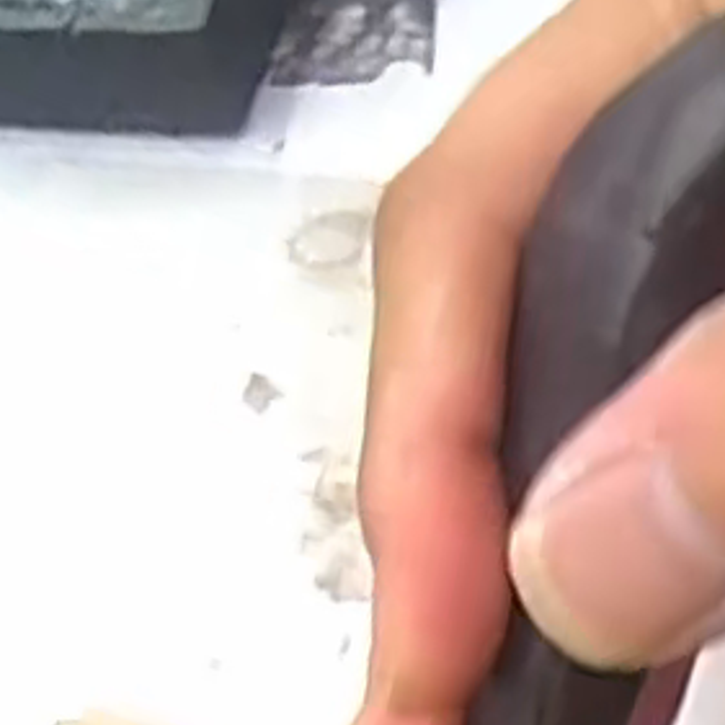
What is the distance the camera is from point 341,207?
0.328 metres

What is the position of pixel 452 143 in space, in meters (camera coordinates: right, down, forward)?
(0.009, -0.023, 0.157)

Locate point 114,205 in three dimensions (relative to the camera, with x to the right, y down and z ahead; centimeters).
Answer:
(-5.5, -3.5, 34.1)

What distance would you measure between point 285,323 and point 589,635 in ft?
0.642

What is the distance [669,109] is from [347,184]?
0.196 metres

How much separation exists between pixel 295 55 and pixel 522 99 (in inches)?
8.27

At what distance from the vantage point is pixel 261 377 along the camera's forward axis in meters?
0.311

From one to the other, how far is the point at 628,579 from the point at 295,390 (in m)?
0.185

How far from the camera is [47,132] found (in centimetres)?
35.2

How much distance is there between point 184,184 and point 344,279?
46 mm

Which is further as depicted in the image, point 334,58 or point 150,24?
point 334,58

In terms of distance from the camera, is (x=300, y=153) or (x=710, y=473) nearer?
(x=710, y=473)

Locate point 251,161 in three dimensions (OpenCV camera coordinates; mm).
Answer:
(-25, -45, 340)

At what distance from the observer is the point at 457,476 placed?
14.9 cm

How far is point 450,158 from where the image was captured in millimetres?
155

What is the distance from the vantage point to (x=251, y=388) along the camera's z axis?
0.310 meters

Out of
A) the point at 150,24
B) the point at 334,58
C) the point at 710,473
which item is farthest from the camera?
the point at 334,58

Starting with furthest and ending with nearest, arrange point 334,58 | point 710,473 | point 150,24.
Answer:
point 334,58
point 150,24
point 710,473

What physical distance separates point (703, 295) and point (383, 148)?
21.0 cm

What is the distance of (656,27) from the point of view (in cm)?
15.4

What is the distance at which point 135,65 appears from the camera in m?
0.330

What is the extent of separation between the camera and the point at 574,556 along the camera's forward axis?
12.7cm
